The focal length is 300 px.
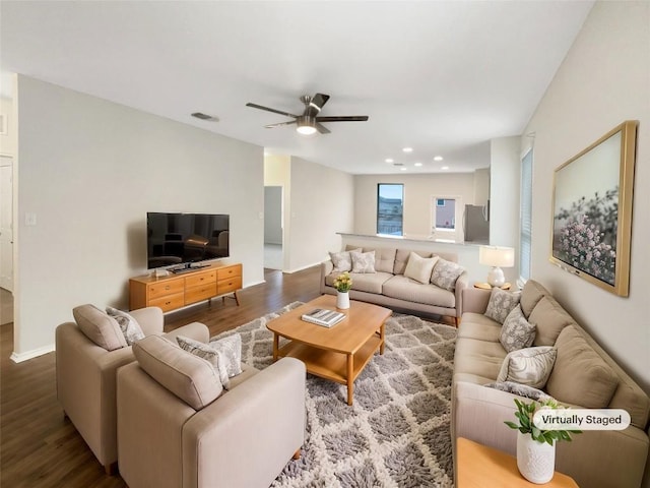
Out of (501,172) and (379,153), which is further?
(379,153)

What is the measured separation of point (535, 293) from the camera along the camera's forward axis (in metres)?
2.51

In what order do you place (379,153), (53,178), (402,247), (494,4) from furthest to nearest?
(379,153), (402,247), (53,178), (494,4)

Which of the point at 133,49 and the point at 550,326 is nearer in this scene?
the point at 550,326

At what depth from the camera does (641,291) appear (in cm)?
129

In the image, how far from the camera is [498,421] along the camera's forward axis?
1376mm

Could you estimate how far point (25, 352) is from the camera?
2.92m

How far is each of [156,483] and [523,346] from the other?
7.58ft

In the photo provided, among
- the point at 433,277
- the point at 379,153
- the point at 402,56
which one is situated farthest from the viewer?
the point at 379,153

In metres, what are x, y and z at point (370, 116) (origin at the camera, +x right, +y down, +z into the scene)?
(0.56, -1.59, 3.78)

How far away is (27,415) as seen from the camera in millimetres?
2113

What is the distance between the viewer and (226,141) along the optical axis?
497 cm

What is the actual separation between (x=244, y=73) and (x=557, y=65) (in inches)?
103

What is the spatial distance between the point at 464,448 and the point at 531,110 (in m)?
3.64

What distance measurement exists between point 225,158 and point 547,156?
14.2 ft

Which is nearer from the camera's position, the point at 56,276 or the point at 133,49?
the point at 133,49

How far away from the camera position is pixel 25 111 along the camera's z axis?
9.25ft

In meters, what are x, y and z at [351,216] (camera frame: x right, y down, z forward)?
(0.91, -0.95, 10.29)

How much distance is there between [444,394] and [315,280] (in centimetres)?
406

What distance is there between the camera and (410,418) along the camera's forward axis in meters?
2.14

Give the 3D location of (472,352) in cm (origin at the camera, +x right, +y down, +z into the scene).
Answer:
(111, 81, 227)

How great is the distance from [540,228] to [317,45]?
2.69 meters

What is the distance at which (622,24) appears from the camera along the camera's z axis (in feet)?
4.89
